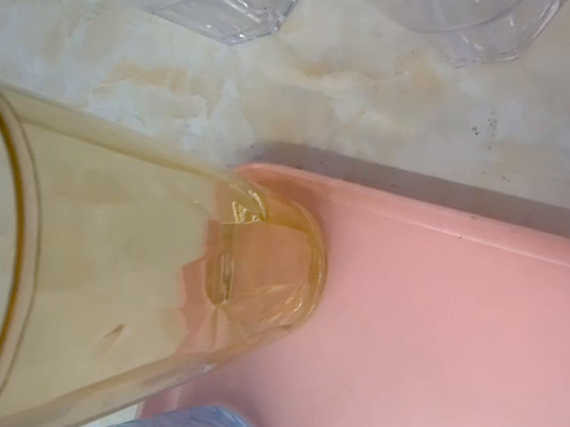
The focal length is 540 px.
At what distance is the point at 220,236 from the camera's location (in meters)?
0.178

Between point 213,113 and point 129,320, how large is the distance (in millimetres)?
156

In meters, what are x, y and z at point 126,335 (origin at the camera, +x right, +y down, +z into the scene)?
(-0.035, 0.026, 0.144)

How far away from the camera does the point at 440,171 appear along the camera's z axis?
0.708 feet

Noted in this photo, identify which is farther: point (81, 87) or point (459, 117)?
point (81, 87)

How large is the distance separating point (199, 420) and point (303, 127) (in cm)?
12.3

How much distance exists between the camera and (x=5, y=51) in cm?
36.9

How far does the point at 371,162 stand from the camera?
23.3 centimetres

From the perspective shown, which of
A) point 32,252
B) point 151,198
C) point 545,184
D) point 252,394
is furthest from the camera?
point 252,394

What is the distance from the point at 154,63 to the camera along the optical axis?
0.306 meters

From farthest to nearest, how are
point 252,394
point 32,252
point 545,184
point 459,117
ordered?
point 252,394
point 459,117
point 545,184
point 32,252

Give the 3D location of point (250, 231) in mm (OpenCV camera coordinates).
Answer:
(-10, 5, 195)

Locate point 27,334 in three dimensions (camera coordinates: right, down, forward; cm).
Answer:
(-4.5, 2.0, 11.7)

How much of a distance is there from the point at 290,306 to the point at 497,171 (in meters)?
0.098

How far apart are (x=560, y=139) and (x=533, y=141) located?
11 mm

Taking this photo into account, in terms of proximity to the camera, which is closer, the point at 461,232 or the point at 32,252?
the point at 32,252

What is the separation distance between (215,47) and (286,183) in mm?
85

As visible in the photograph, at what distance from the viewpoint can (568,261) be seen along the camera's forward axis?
0.182m

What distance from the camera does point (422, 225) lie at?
0.215 m

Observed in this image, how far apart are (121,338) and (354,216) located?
115mm

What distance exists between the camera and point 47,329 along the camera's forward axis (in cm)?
12.1

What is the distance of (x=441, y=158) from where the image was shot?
0.708ft

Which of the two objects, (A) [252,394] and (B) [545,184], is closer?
(B) [545,184]
